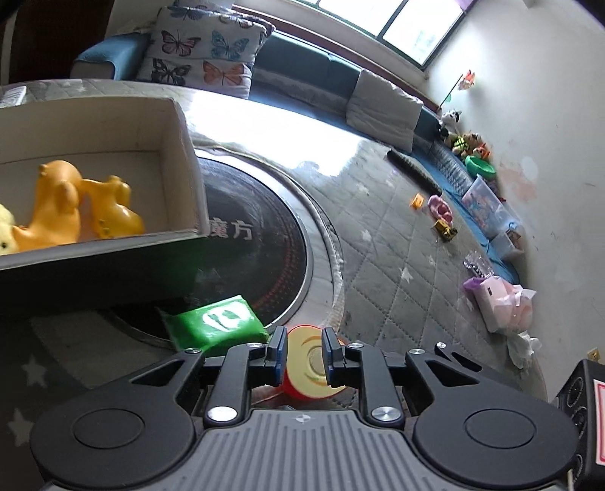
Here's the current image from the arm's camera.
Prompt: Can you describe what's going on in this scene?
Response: A black gripper reaches over a table with a grey quilted, star-patterned cover and a dark round panel. On the table are an open box holding shiny yellow figures, a green packet and a few small items. Behind it is a blue sofa with cushions, including one with butterflies, and some toys sit along the wall.

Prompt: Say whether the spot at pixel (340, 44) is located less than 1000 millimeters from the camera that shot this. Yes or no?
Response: No.

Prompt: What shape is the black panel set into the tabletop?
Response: Round, like a disc.

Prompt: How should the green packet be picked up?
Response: Gently, without squeezing or tearing it.

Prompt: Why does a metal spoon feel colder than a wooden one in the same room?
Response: Metal conducts heat away from your hand faster than wood does.

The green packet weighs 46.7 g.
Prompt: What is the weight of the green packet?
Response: The green packet weighs 46.7 g.

